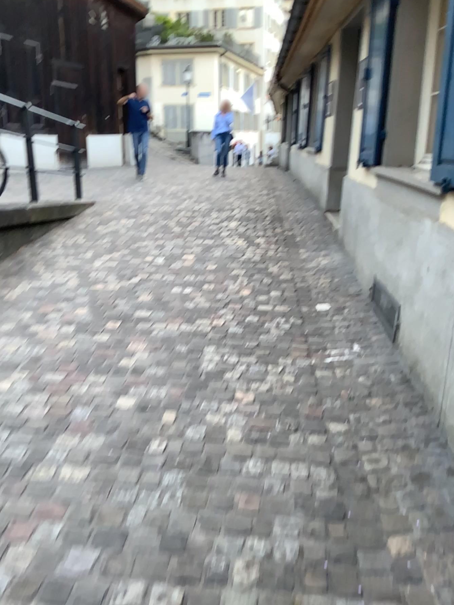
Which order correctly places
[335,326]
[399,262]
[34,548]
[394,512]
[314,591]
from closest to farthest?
[314,591] → [34,548] → [394,512] → [399,262] → [335,326]

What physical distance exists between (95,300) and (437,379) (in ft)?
7.56

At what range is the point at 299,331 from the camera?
334 cm

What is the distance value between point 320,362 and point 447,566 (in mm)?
1386

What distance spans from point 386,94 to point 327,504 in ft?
8.97

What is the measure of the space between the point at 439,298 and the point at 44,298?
8.56ft

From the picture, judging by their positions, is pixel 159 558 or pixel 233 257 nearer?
pixel 159 558

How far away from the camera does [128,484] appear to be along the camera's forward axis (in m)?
2.02

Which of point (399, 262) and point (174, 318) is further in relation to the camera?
point (174, 318)

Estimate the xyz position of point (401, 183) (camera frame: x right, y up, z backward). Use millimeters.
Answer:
(1038, 708, -3196)

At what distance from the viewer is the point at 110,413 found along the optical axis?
2.47 metres

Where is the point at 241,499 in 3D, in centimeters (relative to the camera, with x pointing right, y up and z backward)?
(5, -71, -195)

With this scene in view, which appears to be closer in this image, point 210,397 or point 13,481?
point 13,481

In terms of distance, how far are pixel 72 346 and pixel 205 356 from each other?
2.52ft

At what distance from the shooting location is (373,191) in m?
3.69

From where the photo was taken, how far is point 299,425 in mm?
2400

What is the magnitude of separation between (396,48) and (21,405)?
309cm

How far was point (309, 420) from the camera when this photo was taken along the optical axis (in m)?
2.44

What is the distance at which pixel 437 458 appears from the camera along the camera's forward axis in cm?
214

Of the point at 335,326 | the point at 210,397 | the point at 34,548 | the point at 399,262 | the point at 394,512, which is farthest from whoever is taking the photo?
the point at 335,326

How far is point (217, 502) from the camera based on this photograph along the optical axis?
6.37ft

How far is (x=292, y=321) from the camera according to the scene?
11.4 ft

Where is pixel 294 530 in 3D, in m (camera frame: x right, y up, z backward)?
(0.23, -0.77, -1.83)
